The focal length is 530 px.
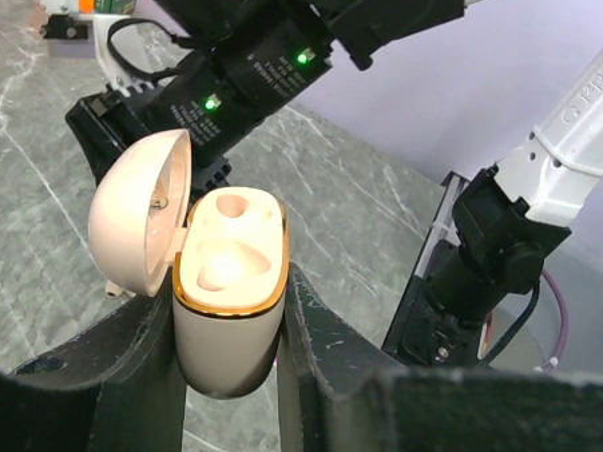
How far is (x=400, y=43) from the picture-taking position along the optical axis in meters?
0.723

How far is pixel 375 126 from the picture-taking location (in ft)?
2.624

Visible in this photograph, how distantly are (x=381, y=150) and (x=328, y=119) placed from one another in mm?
96

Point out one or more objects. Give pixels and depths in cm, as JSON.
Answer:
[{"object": "charging case", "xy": [227, 340], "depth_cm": 9.9}]

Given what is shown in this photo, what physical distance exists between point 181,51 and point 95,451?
76.2 centimetres

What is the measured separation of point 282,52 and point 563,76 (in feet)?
1.719

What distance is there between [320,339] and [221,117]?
231 millimetres

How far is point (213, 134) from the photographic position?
0.307 m

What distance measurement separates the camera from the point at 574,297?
66.2 cm

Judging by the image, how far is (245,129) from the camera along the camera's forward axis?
313mm

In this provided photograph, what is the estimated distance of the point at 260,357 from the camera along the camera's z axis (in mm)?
106

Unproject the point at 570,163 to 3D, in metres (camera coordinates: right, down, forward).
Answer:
(0.198, -0.046, 0.400)

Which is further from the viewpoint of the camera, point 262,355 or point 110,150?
point 110,150

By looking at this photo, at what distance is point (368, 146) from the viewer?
75.5cm

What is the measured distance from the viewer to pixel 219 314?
9.6cm

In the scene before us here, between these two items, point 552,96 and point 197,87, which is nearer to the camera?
point 197,87

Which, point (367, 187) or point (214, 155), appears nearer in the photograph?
point (214, 155)

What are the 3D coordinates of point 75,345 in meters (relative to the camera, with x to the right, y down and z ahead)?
(-0.037, 0.020, 0.083)
